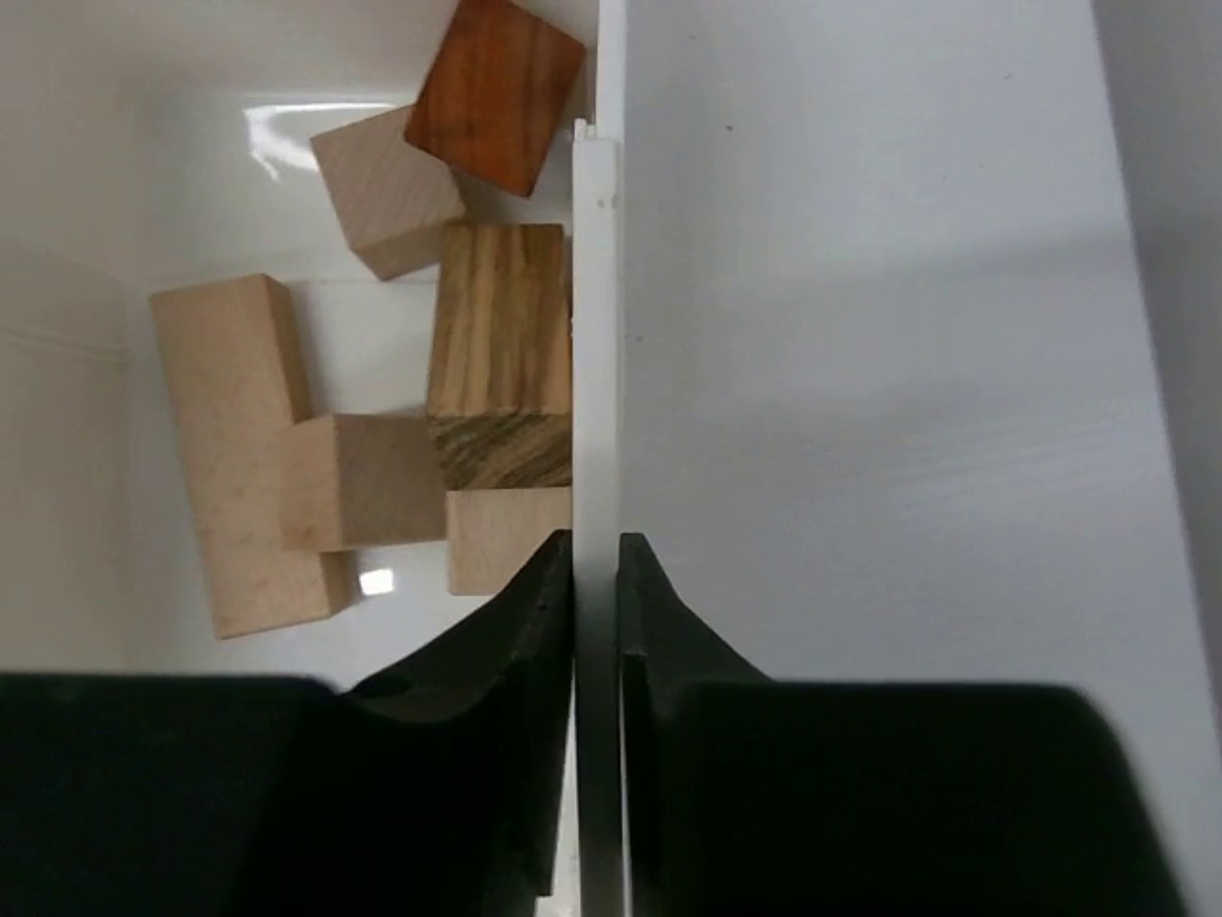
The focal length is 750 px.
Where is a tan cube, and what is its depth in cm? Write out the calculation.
Location: (358, 472)
Edges: (359, 414), (363, 548)
Size in the image = sqrt((363 - 359)**2 + (548 - 414)**2) = 134 px
Actual size ~ 3.4 cm
Distance from the camera = focal length * actual size / size in the image = 750 * 3.4 / 134 = 19.0 cm
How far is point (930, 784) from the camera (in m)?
0.031
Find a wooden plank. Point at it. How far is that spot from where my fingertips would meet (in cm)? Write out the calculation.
Where the fingertips would meet: pixel (598, 549), depth ~ 14.9 cm
Wooden plank: pixel (226, 335), depth ~ 20.3 cm
Forward = object depth - fingertip depth = 20.3 - 14.9 = 5.4 cm
Right of the fingertips ~ -10.4 cm
Down from the fingertips ~ -5.1 cm
Straight-line distance = sqrt(forward**2 + right**2 + down**2) = sqrt(5.4**2 + (-10.4)**2 + (-5.1)**2) = 12.8 cm
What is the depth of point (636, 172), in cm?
21.4
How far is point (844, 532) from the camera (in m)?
0.216
